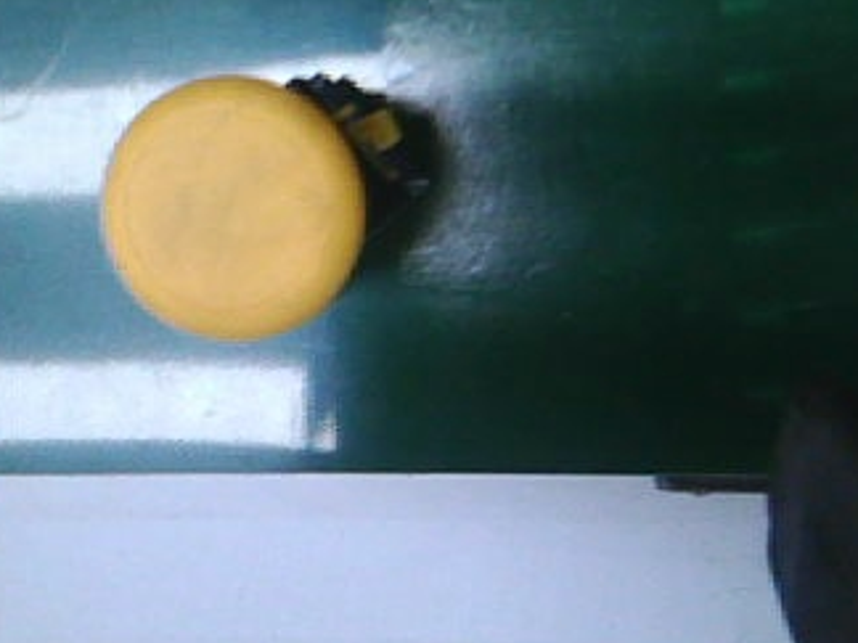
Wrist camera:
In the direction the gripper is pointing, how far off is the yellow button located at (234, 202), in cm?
approx. 6.8 centimetres
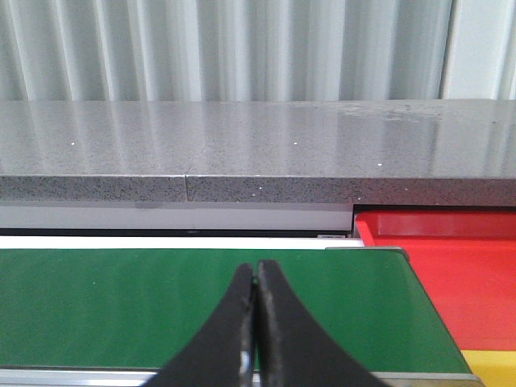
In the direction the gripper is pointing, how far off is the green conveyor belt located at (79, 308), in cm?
approx. 16.2 centimetres
